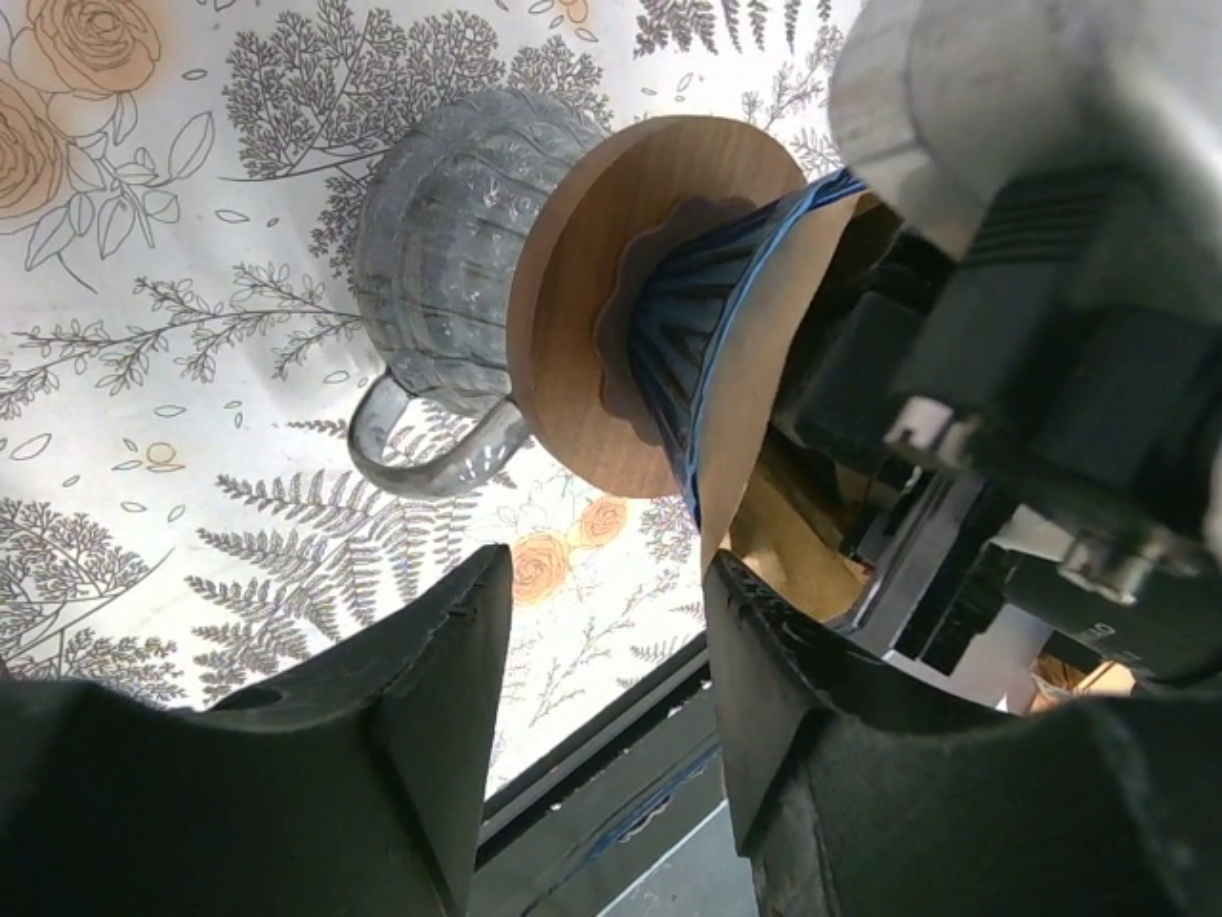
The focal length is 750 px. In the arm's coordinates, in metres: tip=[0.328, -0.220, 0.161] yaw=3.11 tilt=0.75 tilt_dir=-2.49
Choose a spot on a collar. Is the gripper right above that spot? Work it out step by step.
Collar: at (592, 325)
Going straight down, the gripper lands at: (453, 448)
Error right in the image ~ 0.025 m
Error up in the image ~ 0.037 m
Image right, in the arm's axes = (cos(yaw), sin(yaw)) = (cos(3.11), sin(3.11)) = (-1.000, 0.032)
Image up, in the arm's axes = (-sin(yaw), cos(yaw)) = (-0.032, -1.000)
Move = error right * image right + error up * image up = 0.025 * (-1.000, 0.032) + 0.037 * (-0.032, -1.000) = (-0.026, -0.036) m
Target = tip + move = (0.328, -0.220) + (-0.026, -0.036) = (0.302, -0.256) m
Distance to move = sqrt((-0.026)**2 + (-0.036)**2) = 0.044 m
Lined up (within 0.02 m)? 0.044 >= 0.02, so no
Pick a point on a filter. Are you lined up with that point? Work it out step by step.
Filter: at (762, 337)
Going straight down, the gripper lands at: (453, 448)
Error right in the image ~ 0.015 m
Error up in the image ~ 0.049 m
Image right, in the arm's axes = (cos(yaw), sin(yaw)) = (cos(3.11), sin(3.11)) = (-1.000, 0.032)
Image up, in the arm's axes = (-sin(yaw), cos(yaw)) = (-0.032, -1.000)
Move = error right * image right + error up * image up = 0.015 * (-1.000, 0.032) + 0.049 * (-0.032, -1.000) = (-0.017, -0.049) m
Target = tip + move = (0.328, -0.220) + (-0.017, -0.049) = (0.311, -0.269) m
Distance to move = sqrt((-0.017)**2 + (-0.049)**2) = 0.052 m
Lined up (within 0.02 m)? 0.052 >= 0.02, so no
